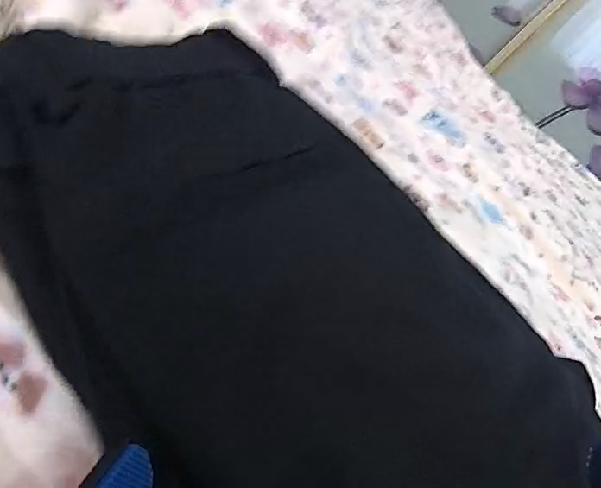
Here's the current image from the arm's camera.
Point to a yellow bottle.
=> No yellow bottle visible.
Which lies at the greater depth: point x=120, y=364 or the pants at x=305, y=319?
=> The pants at x=305, y=319.
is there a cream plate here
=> No.
